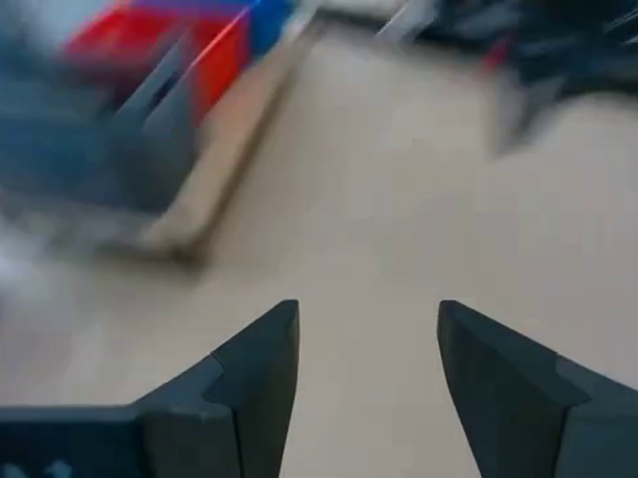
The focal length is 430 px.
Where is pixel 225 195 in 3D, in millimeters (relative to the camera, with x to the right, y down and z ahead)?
(-102, -47, 474)

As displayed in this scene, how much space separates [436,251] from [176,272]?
256mm

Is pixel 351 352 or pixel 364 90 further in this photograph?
pixel 364 90

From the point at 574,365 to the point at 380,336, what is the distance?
308mm

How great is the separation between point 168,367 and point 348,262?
0.186 meters

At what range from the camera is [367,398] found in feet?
1.104

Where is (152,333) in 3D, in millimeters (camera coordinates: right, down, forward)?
(-142, 81, 370)

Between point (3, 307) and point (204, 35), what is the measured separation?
0.342 meters

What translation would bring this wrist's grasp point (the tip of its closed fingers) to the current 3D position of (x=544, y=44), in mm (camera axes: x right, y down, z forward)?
(142, -154, 182)

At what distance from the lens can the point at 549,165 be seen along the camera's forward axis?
0.478 metres

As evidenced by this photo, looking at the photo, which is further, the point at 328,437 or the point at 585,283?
the point at 585,283

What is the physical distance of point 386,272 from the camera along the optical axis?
1.358ft

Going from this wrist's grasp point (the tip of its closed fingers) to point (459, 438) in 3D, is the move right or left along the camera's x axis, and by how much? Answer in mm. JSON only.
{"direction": "right", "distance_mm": 93}

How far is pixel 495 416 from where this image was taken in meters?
0.076

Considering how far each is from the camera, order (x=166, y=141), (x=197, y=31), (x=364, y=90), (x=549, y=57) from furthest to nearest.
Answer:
(x=364, y=90) > (x=197, y=31) > (x=166, y=141) > (x=549, y=57)

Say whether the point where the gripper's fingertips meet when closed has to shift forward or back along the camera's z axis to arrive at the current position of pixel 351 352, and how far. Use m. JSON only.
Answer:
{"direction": "forward", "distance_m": 0.253}

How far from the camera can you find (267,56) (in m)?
0.536

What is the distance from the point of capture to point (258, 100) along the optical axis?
48.6cm

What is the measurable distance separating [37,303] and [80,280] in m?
0.038

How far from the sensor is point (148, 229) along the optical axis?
386 mm

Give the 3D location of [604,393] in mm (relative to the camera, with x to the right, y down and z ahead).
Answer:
(41, 22, 60)

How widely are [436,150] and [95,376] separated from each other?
430mm

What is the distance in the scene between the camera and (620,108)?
0.510 metres

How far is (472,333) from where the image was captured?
3.31 inches

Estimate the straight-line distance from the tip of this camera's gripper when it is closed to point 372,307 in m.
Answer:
0.286

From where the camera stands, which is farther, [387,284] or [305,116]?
[305,116]

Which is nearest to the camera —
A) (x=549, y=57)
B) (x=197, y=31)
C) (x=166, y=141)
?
(x=549, y=57)
